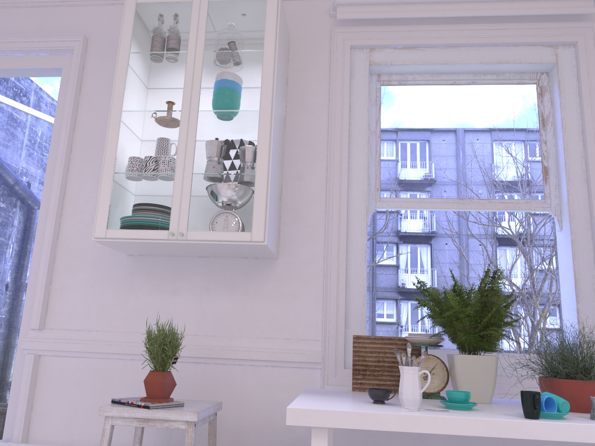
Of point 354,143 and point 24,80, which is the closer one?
point 354,143

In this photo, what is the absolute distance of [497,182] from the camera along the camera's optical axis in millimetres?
2821

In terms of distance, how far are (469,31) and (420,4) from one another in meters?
0.31

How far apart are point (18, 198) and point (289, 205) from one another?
7.20 ft

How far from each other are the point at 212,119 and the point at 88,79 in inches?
42.2

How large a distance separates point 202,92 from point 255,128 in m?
0.33

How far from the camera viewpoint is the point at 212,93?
251 cm

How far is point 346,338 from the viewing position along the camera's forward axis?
2596mm

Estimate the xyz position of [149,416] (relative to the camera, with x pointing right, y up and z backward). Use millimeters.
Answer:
(-574, -752, -1999)

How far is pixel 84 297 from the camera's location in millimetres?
2741

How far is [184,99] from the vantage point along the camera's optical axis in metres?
2.51

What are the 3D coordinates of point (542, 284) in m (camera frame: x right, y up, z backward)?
(1.95, -0.49, -4.09)

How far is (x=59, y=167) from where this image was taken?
2912 millimetres

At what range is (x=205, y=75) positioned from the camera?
8.31 ft

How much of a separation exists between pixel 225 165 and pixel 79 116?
3.79 feet

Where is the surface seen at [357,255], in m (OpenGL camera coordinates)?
(0.31, -0.17, -2.69)

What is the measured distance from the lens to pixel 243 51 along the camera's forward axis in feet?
8.35

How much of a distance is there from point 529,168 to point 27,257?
11.2 feet

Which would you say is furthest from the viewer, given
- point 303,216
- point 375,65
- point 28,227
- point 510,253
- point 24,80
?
point 510,253

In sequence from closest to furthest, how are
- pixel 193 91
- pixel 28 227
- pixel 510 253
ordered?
1. pixel 193 91
2. pixel 28 227
3. pixel 510 253

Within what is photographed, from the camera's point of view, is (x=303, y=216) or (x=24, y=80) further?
(x=24, y=80)

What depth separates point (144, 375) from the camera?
2.61 m

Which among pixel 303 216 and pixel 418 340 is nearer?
pixel 418 340
